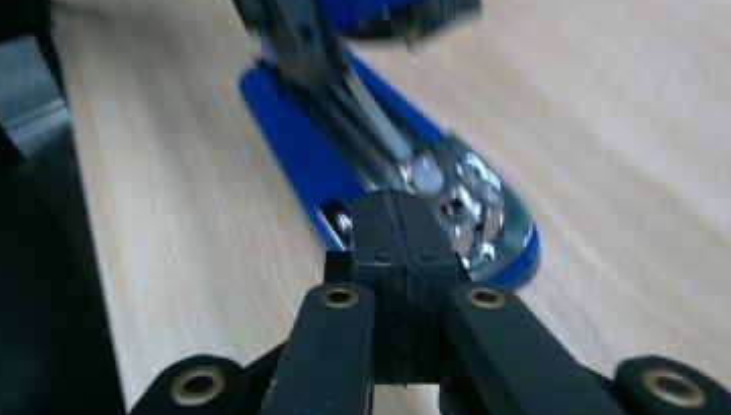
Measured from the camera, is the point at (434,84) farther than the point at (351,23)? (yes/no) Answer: Yes
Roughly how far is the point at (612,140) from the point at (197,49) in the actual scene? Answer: Just about 19.0 cm.
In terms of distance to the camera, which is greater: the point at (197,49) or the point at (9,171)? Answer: The point at (9,171).
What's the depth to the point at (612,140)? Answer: The point at (612,140) sits about 15.7 cm away.
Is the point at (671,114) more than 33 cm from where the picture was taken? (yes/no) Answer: No
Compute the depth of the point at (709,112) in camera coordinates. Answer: 15.9 cm.
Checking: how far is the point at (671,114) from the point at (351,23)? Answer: Straight line: 13.8 cm.
